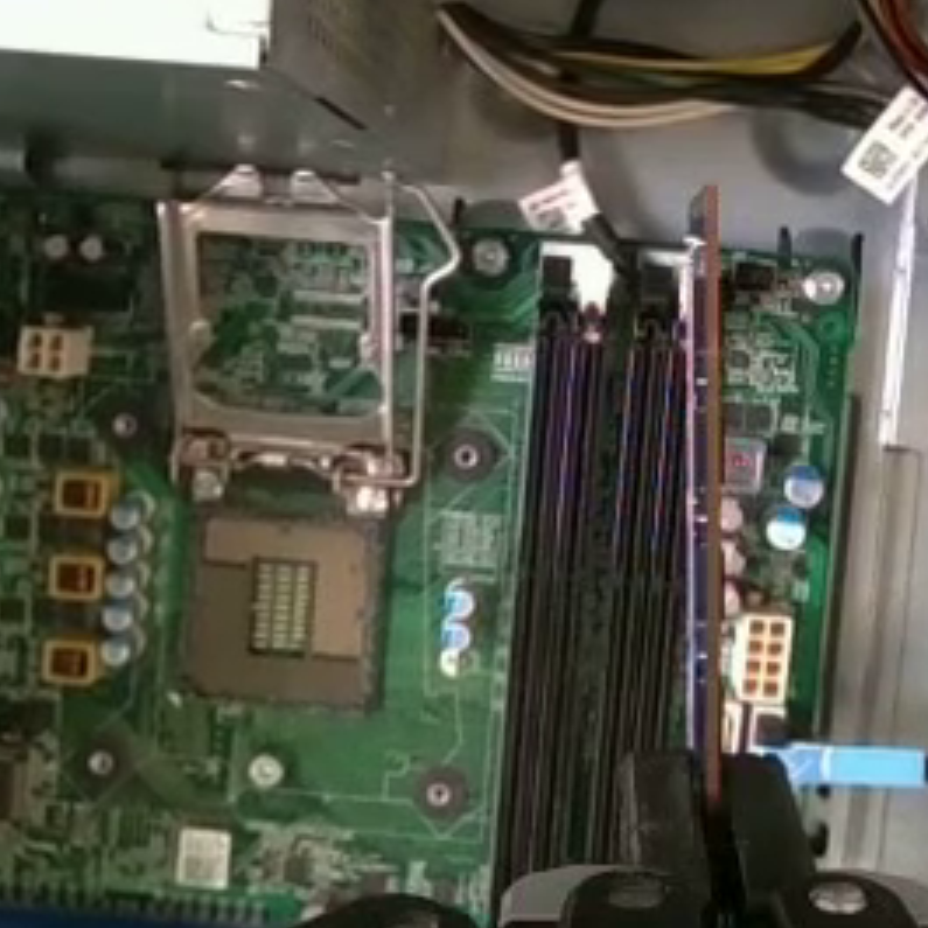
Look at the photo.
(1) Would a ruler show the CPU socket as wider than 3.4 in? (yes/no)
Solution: No.
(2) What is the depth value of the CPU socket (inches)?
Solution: Maybe 12.0 in.
